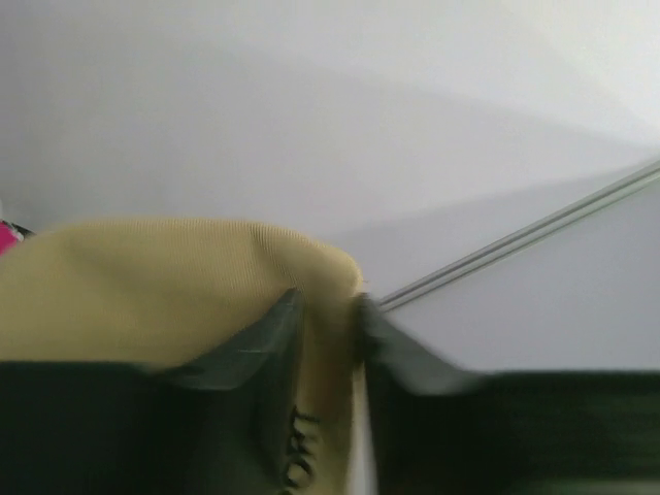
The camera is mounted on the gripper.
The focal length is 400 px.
Depth to the point at [435, 322], please. Report lengths in millimeters.
884mm
Judging from the image, how far is the point at [496, 87] from the point at [288, 125]? Report lengths in millimeters.
295mm
How far does the point at [572, 104] lie from the point of view of this shot? Report lengths in millimeters.
603mm
Is the distance from the camera to the point at [288, 125] smaller than the distance from the camera to the point at [530, 238]? Reply YES or NO.
YES
